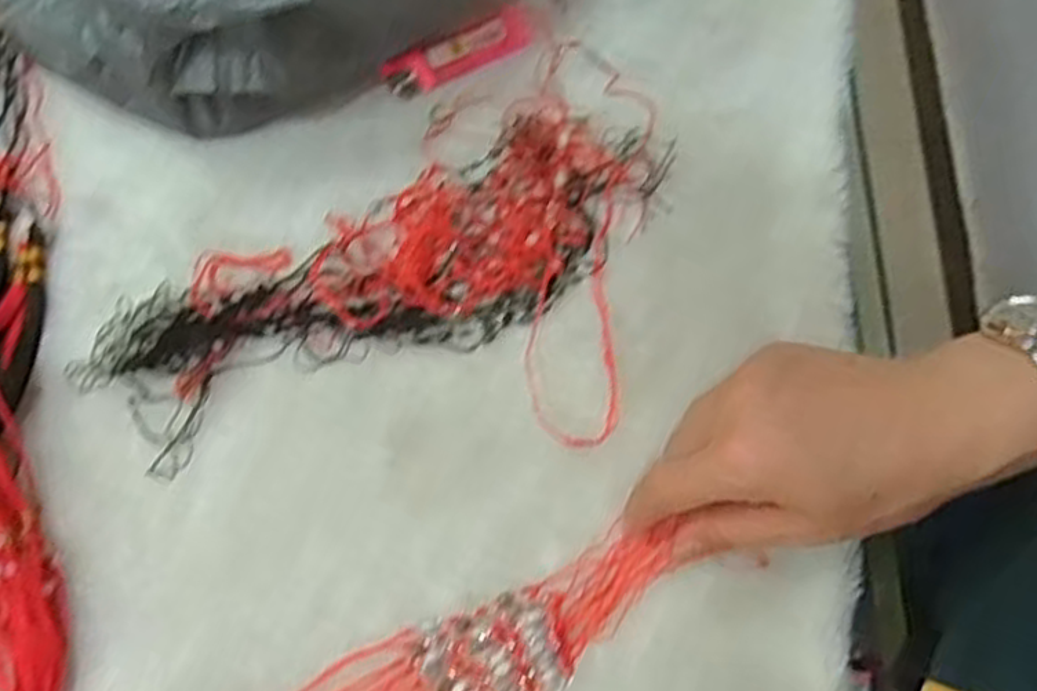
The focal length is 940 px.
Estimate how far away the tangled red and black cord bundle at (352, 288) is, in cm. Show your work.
Edge pixels: (149, 475), (673, 153)
Real span ≈ 28.9 cm
Span in pixels = √((673 - 149)² + (475 - 153)²) = 615 px
Distance from the camera = focal length × real span / span in pixels = 940 × 28.9 / 615 = 44.2 cm
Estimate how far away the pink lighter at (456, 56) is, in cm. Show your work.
Edge pixels: (386, 85), (531, 19)
Real span ≈ 8.2 cm
Span in pixels = √((531 - 386)² + (85 - 19)²) = 159 px
Distance from the camera = focal length × real span / span in pixels = 940 × 8.2 / 159 = 48.5 cm
